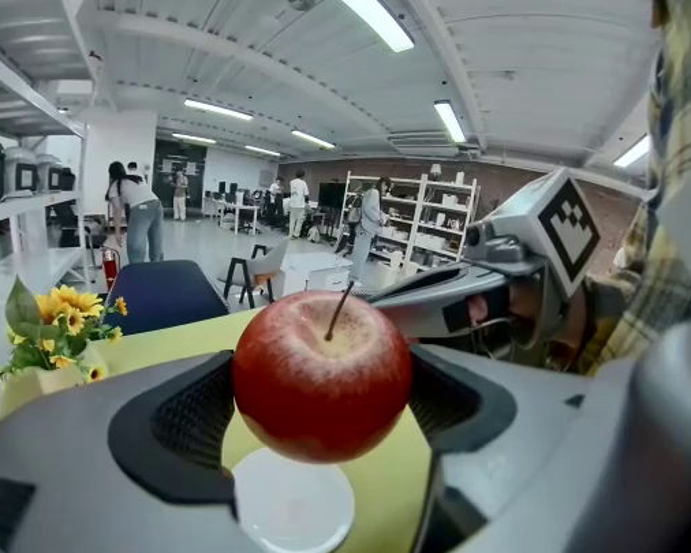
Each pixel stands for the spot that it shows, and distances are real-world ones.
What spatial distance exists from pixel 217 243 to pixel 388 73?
4109 millimetres

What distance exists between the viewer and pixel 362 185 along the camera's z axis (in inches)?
186.58

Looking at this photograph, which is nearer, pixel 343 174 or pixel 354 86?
pixel 354 86

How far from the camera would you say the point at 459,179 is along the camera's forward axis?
3.494 metres

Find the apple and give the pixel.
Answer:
(321, 373)

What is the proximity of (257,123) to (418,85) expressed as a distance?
12.422ft

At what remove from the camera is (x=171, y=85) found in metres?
1.894

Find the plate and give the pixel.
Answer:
[292, 509]

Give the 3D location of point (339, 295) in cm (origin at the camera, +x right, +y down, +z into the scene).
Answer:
(-0.3, 1.0, 10.5)

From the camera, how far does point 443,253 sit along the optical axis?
13.104 feet

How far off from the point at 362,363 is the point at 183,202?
6867 mm

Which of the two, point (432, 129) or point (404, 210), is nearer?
point (432, 129)

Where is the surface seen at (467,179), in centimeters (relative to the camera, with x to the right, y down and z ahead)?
(259.9, -193.0, 377.0)

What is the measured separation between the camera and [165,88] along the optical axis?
1.933 meters

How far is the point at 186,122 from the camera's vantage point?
138.79 inches

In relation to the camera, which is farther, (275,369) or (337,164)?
(337,164)

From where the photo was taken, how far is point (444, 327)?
0.451 feet

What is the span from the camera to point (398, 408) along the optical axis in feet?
0.292

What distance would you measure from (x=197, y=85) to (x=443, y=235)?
546.2 centimetres
